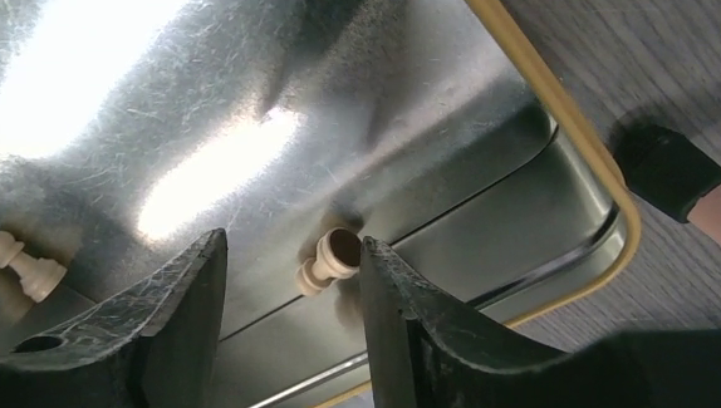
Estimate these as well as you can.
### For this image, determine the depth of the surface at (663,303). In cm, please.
roughly 22.2 cm

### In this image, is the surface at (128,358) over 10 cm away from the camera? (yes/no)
no

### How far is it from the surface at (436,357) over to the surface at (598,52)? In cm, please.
roughly 11.6 cm

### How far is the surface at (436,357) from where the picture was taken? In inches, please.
roughly 2.8 in

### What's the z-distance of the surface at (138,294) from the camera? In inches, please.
roughly 3.8 in

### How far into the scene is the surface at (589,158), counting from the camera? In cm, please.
roughly 11.5 cm

